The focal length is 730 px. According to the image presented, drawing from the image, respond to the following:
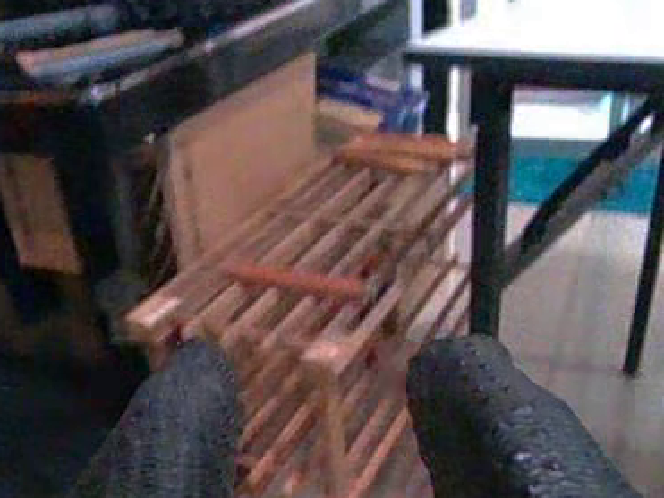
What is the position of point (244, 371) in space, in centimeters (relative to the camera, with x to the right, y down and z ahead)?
(-9.0, 12.4, 73.5)

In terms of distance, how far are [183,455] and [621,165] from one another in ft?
3.156

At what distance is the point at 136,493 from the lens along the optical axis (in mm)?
64

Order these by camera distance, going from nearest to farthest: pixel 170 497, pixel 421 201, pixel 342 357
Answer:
1. pixel 170 497
2. pixel 342 357
3. pixel 421 201

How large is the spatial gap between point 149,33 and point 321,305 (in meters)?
0.353

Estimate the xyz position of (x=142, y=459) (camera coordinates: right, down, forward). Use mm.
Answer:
(-18, 20, 68)

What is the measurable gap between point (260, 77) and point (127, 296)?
35.6 cm

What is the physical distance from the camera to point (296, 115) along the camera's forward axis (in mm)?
1146

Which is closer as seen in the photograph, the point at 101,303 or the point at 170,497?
the point at 170,497

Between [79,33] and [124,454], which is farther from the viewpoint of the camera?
[79,33]

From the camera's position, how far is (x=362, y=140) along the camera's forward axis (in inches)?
43.74

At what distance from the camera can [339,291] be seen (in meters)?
0.743

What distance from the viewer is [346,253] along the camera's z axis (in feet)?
2.925

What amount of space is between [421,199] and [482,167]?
0.306 metres

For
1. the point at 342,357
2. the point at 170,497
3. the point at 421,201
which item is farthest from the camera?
the point at 421,201

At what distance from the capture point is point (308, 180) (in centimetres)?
104.2

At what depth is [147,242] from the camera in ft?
2.619

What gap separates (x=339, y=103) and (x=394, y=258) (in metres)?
0.546

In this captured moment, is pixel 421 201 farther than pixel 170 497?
Yes

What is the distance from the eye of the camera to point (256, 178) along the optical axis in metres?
1.040

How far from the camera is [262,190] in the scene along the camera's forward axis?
1058mm

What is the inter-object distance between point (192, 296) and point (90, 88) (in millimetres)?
236

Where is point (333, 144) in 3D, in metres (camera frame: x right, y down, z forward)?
(0.000, -0.184, 1.310)
